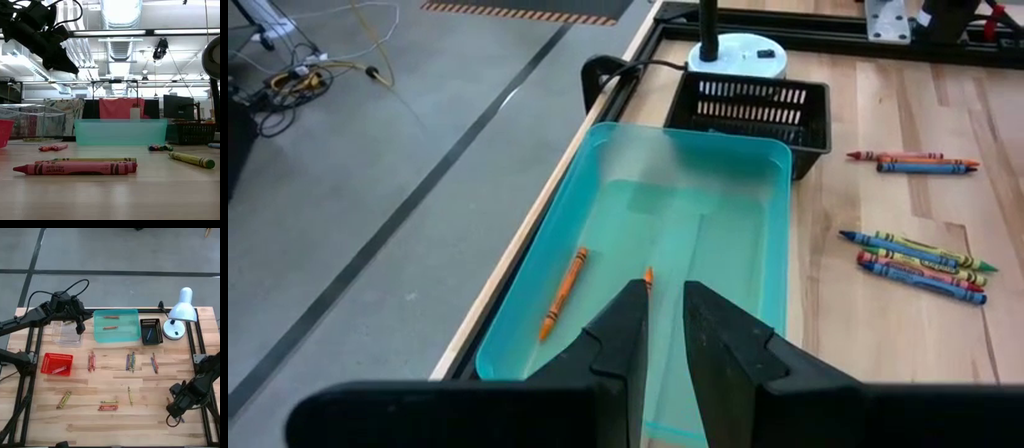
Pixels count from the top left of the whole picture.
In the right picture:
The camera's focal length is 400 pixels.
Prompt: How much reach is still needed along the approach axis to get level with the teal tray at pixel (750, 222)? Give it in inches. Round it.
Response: 10

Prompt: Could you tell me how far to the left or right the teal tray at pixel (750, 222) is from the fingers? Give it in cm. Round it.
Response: 10 to the right

